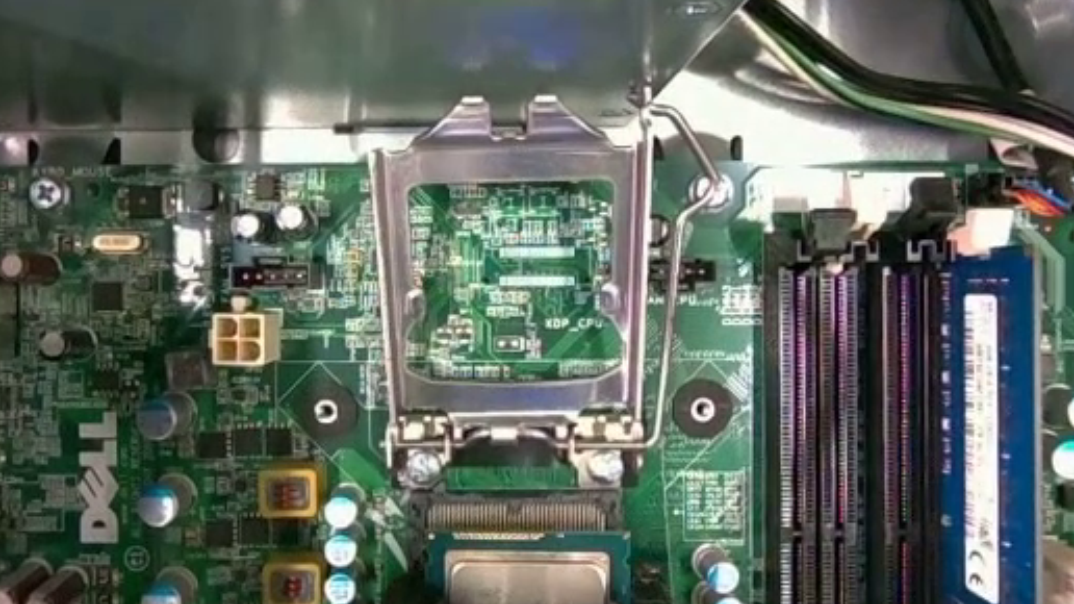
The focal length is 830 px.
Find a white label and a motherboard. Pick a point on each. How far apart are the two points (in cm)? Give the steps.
White label: at (977, 305), depth ≈ 14.5 cm
Motherboard: at (196, 480), depth ≈ 16.5 cm
Offset in the image plane ≈ 15.0 cm
Depth offset = 16.5 − 14.5 = 2.0 cm
Straight-line distance = √(offset in the image plane² + depth offset²) = √(15.0² + 2.0²) = 15.1 cm
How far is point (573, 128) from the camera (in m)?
0.138
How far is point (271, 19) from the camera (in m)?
0.101
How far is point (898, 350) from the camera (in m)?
0.158
